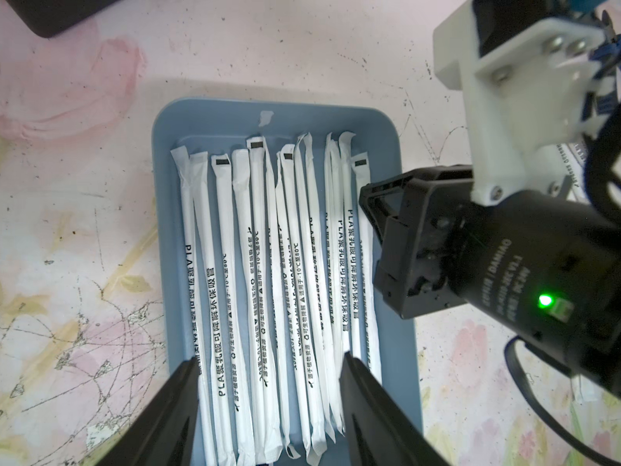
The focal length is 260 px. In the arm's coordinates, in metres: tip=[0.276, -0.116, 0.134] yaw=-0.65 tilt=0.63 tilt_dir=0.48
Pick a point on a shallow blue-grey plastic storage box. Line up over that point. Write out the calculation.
Shallow blue-grey plastic storage box: pixel (212, 125)
Going straight down, the gripper lands at: (230, 312)
Gap right in the picture ~ -0.017 m
Gap up in the picture ~ 0.129 m
Picture right, in the arm's axes = (cos(yaw), sin(yaw)) = (cos(-0.65), sin(-0.65)) = (0.796, -0.605)
Picture up, in the arm's axes = (-sin(yaw), cos(yaw)) = (0.605, 0.796)
Move = gap right * picture right + gap up * picture up = -0.017 * (0.796, -0.605) + 0.129 * (0.605, 0.796) = (0.065, 0.113) m
Target = tip + move = (0.276, -0.116) + (0.065, 0.113) = (0.341, -0.003) m
Length of the move = sqrt(0.065**2 + 0.113**2) = 0.130 m
Lined up before moving (within 0.02 m)? 0.130 >= 0.02, so no
